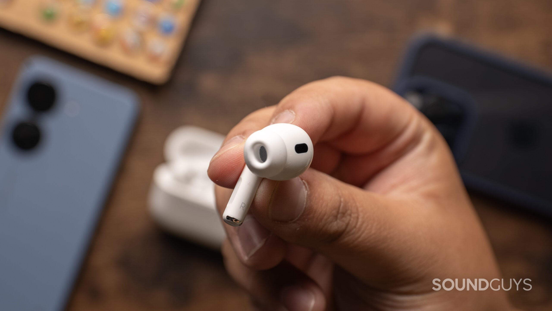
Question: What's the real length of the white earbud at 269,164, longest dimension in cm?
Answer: 3.0

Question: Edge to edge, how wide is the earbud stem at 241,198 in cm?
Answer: 0.6

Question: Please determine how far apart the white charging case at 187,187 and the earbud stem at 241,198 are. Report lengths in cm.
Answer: 12.2

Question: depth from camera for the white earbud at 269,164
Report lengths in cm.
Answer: 13.1

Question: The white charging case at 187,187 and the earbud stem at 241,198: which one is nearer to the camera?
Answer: earbud stem

